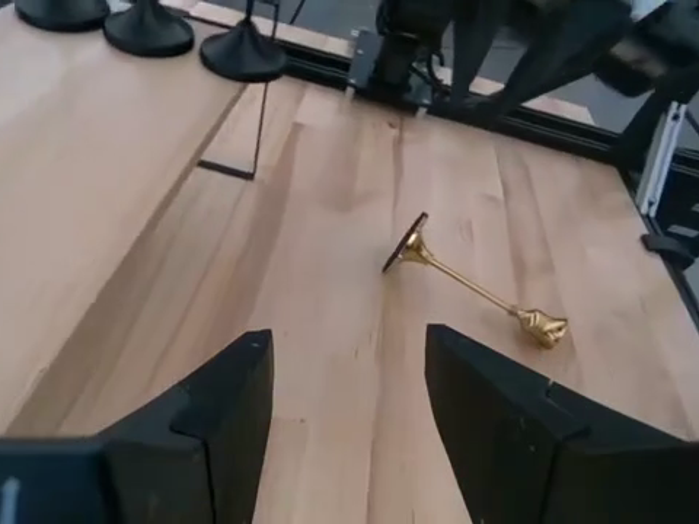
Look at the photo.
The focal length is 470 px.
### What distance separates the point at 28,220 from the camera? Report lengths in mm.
Its depth is about 207 mm.

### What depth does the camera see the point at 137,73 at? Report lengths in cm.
31.7 cm, roughly.

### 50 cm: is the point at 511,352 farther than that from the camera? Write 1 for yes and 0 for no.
0

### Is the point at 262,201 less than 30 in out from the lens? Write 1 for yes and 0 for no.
1

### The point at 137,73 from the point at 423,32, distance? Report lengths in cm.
Roughly 43.0 cm in a straight line.

